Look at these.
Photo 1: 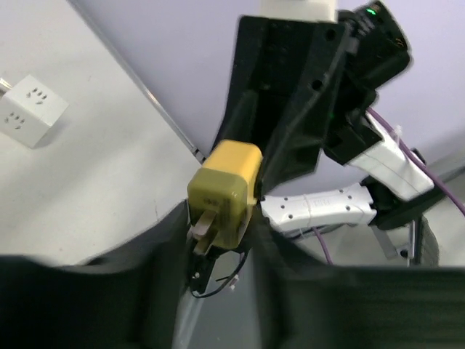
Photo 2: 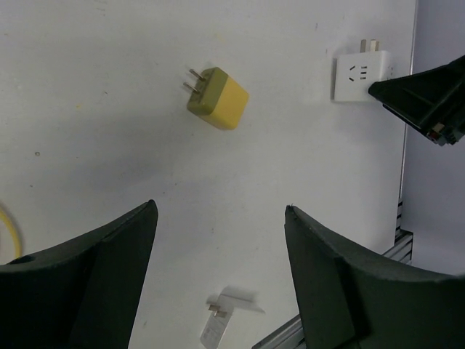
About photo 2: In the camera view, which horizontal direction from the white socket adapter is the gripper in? Left.
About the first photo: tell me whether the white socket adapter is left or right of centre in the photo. Left.
